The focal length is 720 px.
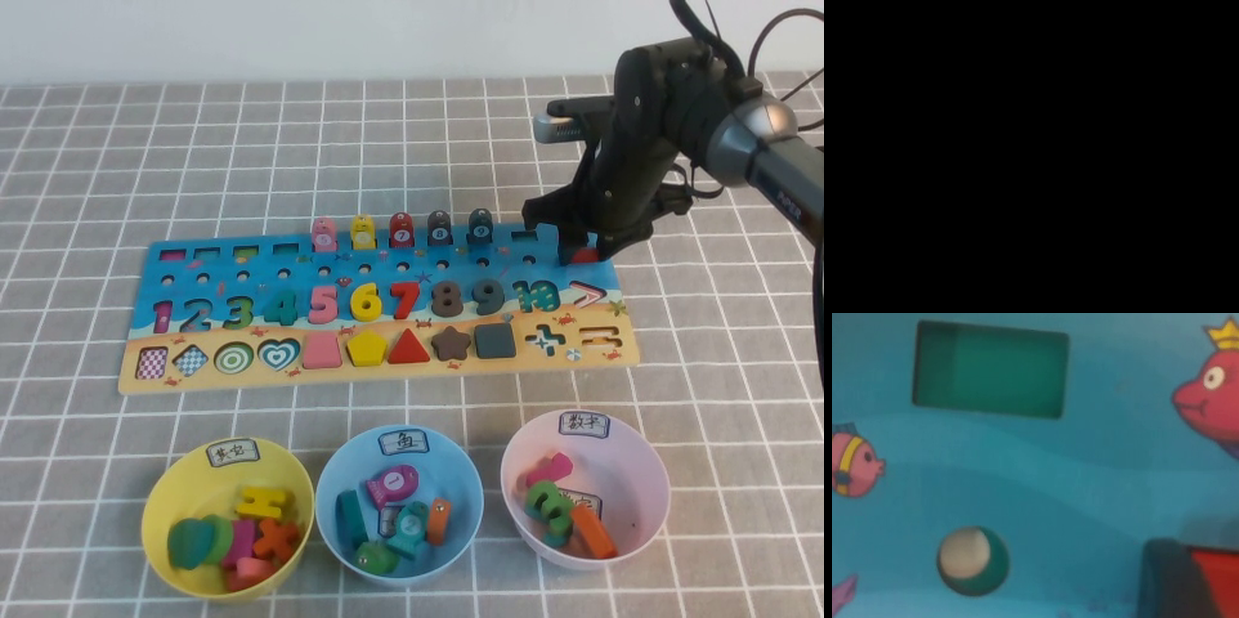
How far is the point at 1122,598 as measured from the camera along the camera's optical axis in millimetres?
127

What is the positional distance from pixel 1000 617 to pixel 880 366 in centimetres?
4.8

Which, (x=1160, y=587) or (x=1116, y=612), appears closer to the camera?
(x=1160, y=587)

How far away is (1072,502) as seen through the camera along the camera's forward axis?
0.12 metres

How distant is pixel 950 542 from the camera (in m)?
0.13

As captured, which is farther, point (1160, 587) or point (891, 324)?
point (891, 324)

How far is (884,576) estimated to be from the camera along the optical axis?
0.13 meters

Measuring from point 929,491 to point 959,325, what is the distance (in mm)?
29

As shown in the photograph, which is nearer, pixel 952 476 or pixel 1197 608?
pixel 1197 608

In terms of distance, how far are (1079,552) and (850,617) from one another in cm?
4.2

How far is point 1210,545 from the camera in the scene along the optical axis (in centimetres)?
12.5

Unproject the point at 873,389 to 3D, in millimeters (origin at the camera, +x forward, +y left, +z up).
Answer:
(122, 27, 13)

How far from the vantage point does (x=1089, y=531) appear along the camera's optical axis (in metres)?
0.12

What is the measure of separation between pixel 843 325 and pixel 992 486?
1.45 inches

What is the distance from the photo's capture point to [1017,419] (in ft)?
0.40

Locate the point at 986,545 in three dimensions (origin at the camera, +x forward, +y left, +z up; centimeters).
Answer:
(12.6, 0.9, -1.4)

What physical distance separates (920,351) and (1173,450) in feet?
0.15

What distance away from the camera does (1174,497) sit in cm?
12.4

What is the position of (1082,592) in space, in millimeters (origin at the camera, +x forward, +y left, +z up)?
(127, -8, -22)

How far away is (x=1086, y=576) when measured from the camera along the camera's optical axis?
0.415ft
